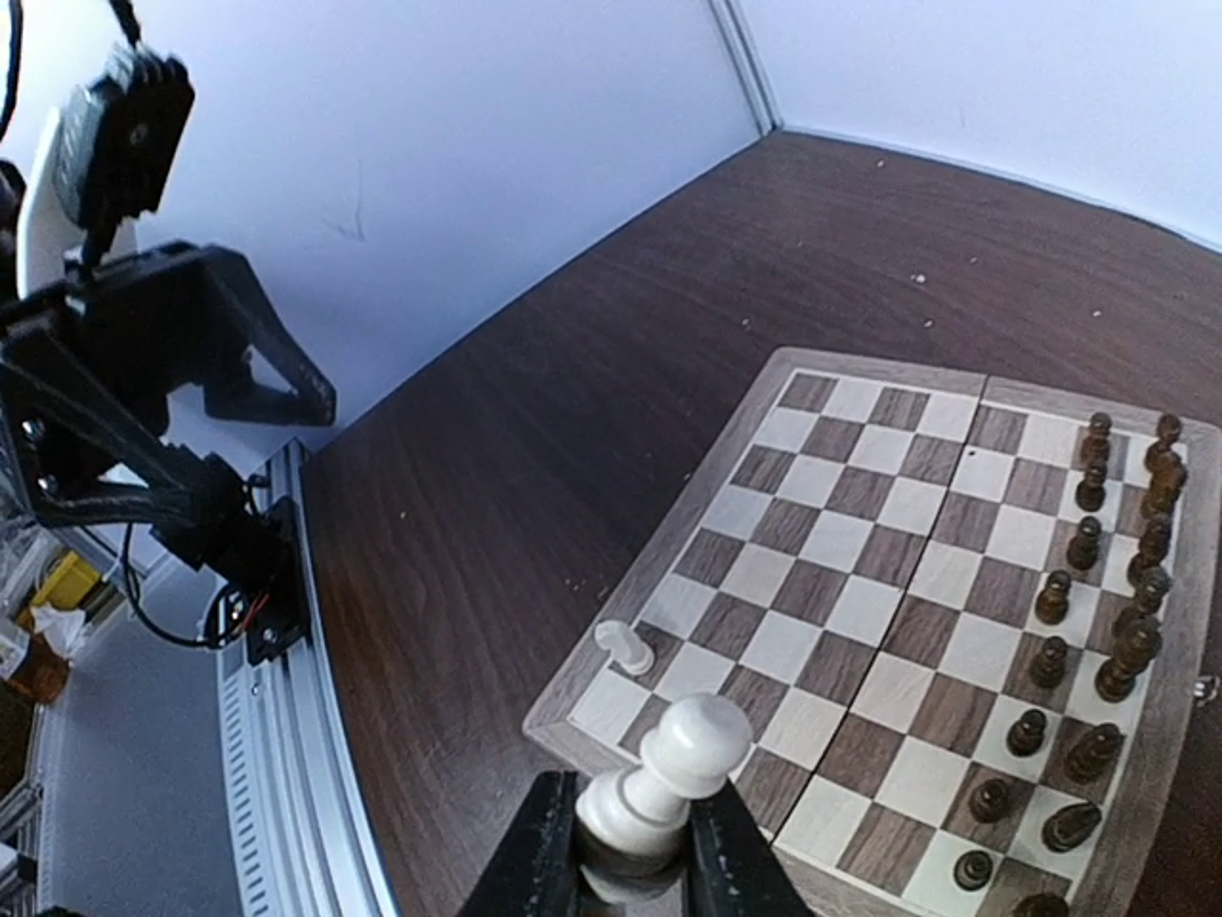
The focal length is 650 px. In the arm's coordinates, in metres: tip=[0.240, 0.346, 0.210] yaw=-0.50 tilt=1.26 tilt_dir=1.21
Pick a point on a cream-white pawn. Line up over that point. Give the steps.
Cream-white pawn: pixel (617, 639)
Spot straight below the gripper: (631, 800)
Gap right in the image ≈ -0.066 m
Gap up in the image ≈ 0.121 m
Image right, in the arm's axes = (cos(yaw), sin(yaw)) = (cos(-0.50), sin(-0.50)) = (0.878, -0.479)
Image up, in the arm's axes = (-sin(yaw), cos(yaw)) = (0.479, 0.878)
Move = gap right × image right + gap up × image up = -0.066 × (0.878, -0.479) + 0.121 × (0.479, 0.878) = (0.000, 0.138) m
Target = tip + move = (0.240, 0.346) + (0.000, 0.138) = (0.240, 0.484) m
Distance to move = √(0.000² + 0.138²) = 0.138 m
Lined up before the move (within 0.02 m)? 0.138 ≥ 0.02, so no
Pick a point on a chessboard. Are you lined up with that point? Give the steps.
Chessboard: pixel (842, 574)
Spot straight below the gripper: (631, 800)
Gap right in the image ≈ 0.037 m
Gap up in the image ≈ 0.145 m
Image right, in the arm's axes = (cos(yaw), sin(yaw)) = (cos(-0.50), sin(-0.50)) = (0.878, -0.479)
Image up, in the arm's axes = (-sin(yaw), cos(yaw)) = (0.479, 0.878)
Move = gap right × image right + gap up × image up = 0.037 × (0.878, -0.479) + 0.145 × (0.479, 0.878) = (0.102, 0.110) m
Target = tip + move = (0.240, 0.346) + (0.102, 0.110) = (0.342, 0.456) m
Distance to move = √(0.102² + 0.110²) = 0.150 m
Lined up (within 0.02 m)? 0.150 ≥ 0.02, so no
